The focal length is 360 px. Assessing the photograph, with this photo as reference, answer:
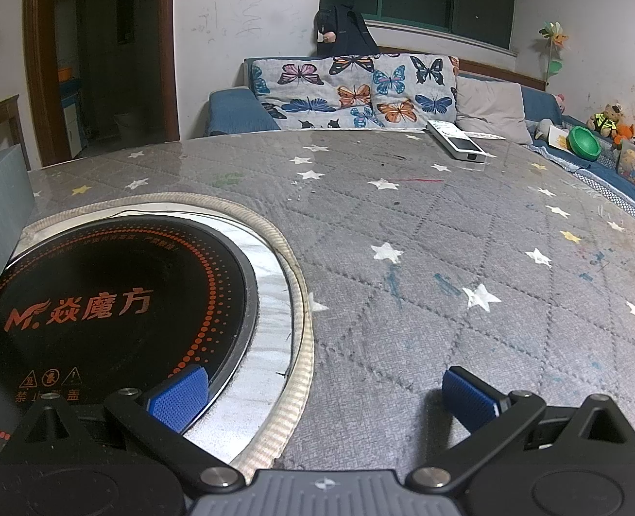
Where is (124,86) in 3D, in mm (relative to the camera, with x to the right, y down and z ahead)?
(-1907, -1733, 2942)

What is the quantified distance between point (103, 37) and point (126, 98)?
797mm

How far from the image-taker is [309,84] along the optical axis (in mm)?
1618

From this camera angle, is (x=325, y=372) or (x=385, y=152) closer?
(x=325, y=372)

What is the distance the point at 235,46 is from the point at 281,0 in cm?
35.6

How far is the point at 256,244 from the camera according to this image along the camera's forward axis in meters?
0.25

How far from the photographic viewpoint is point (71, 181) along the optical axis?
0.35 meters

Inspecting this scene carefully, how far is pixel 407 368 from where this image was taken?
15.8cm

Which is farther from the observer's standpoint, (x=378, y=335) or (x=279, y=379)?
(x=378, y=335)

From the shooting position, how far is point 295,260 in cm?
22.8

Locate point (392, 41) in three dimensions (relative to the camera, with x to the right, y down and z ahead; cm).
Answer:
(53.8, -160.8, 228.6)

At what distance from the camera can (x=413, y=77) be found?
1.75m

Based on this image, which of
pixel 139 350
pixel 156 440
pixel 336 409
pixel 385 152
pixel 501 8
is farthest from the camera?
pixel 501 8

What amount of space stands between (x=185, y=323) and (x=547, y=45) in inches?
134.90

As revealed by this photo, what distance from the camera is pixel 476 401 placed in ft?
0.31

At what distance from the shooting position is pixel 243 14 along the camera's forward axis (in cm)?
156.4

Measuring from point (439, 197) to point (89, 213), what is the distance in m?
0.32

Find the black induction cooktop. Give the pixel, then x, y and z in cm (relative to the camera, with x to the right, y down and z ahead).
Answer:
(101, 312), at (-12.8, 3.0, 18.6)
